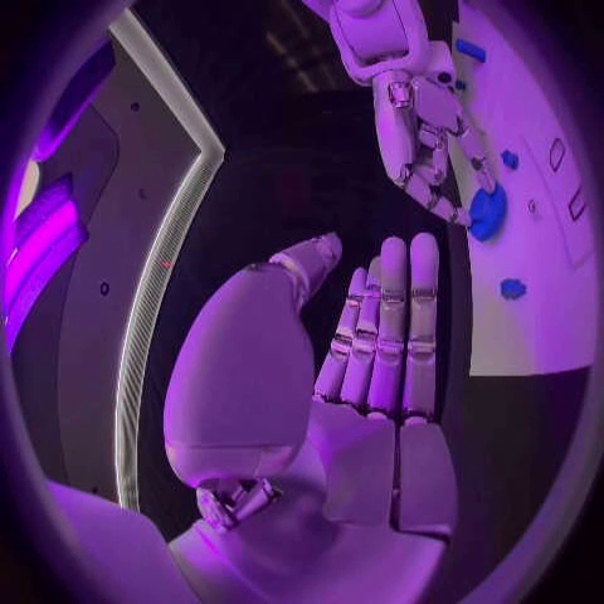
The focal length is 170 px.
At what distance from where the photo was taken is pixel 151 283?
1.017m

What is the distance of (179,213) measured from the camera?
1.210 metres

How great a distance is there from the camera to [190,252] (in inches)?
44.54

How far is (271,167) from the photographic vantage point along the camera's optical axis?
1090 millimetres

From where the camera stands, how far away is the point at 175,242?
1.176 metres

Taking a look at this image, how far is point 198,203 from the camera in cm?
134.4

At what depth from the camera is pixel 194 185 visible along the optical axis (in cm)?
132.5

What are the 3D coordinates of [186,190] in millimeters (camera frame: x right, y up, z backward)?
(-1127, 842, -1269)

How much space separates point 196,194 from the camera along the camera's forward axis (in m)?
1.337

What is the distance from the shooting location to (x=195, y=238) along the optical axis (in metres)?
1.165
